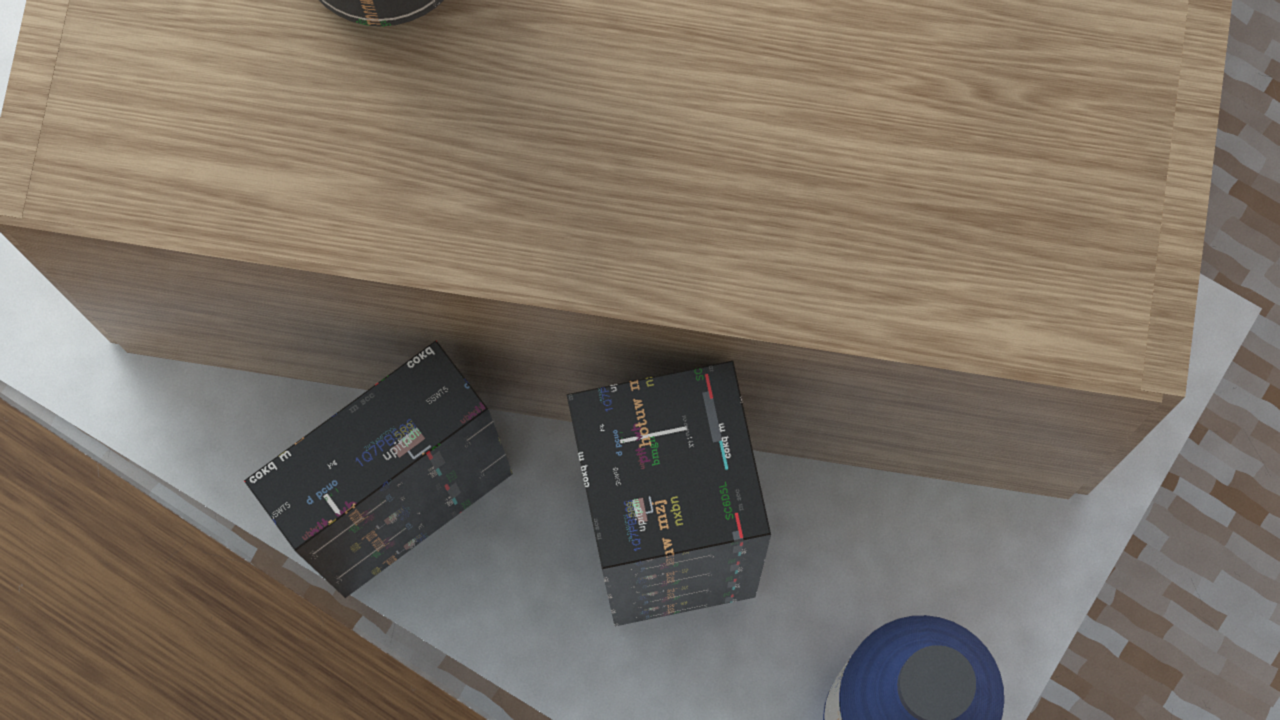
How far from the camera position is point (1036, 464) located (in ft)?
3.773

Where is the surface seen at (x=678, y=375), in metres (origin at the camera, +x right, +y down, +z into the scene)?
(0.015, 0.006, 1.023)

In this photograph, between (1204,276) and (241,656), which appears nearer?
(1204,276)

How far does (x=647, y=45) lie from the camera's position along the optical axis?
40.21 inches

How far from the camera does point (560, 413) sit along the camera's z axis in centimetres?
121.6

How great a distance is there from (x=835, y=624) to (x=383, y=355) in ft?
0.830

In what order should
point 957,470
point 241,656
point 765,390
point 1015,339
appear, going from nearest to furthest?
1. point 1015,339
2. point 765,390
3. point 957,470
4. point 241,656

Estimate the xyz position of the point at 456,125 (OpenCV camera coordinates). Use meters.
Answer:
(-0.073, -0.094, 1.015)

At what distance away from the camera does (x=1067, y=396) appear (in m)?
1.004

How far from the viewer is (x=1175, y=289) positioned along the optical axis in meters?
0.997

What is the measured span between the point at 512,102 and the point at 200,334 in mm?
232

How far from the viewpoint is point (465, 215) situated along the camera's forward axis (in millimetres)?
1007

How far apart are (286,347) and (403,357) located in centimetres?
6.0

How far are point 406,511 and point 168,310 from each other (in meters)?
0.138

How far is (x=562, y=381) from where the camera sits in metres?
1.139

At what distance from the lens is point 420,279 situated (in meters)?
1.002

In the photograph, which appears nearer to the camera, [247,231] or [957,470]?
[247,231]

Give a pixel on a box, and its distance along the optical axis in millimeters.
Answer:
(384,471), 1062 millimeters
